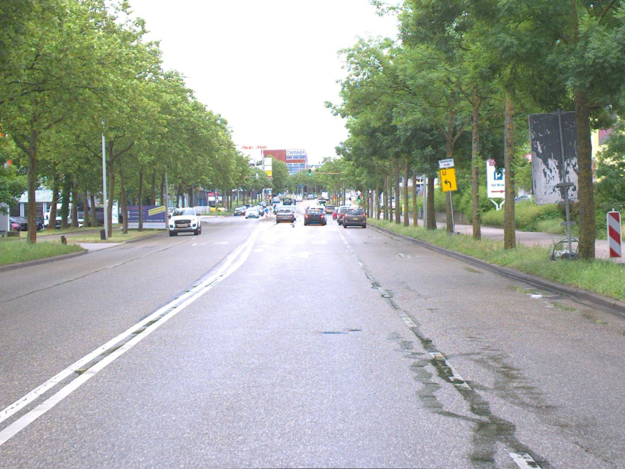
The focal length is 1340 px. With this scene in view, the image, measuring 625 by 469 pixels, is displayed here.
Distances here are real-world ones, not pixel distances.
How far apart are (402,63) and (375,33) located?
1615 mm

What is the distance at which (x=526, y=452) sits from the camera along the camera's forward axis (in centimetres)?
838

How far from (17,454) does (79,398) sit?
2.55 meters

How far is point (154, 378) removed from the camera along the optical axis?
1191 centimetres

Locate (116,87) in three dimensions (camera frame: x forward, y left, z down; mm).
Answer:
(43128, 6303, -4694)

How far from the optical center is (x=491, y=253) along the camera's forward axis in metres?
38.9

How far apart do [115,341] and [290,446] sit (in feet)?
22.7

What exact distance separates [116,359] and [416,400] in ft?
12.5

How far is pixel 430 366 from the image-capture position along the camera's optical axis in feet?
41.3

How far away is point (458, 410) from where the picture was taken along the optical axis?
1017 cm

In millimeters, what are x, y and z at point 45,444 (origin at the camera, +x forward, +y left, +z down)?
(8565, 1702, 1332)

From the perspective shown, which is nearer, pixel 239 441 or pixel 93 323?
pixel 239 441

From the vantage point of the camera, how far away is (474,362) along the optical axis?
13265 millimetres

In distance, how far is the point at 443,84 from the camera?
51.8 meters

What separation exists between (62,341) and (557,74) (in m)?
12.9

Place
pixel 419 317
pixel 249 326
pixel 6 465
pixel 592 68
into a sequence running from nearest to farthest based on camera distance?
pixel 6 465, pixel 249 326, pixel 419 317, pixel 592 68

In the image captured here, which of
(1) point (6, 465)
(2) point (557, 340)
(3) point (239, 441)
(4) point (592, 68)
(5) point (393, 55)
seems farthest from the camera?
(5) point (393, 55)

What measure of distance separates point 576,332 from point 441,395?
6.26m

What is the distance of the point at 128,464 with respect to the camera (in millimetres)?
8028

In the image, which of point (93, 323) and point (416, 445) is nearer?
point (416, 445)

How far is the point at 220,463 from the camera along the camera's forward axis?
8028mm

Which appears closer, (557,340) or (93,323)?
(557,340)

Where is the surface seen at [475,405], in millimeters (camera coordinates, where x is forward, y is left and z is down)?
(10466, -1276, 1326)
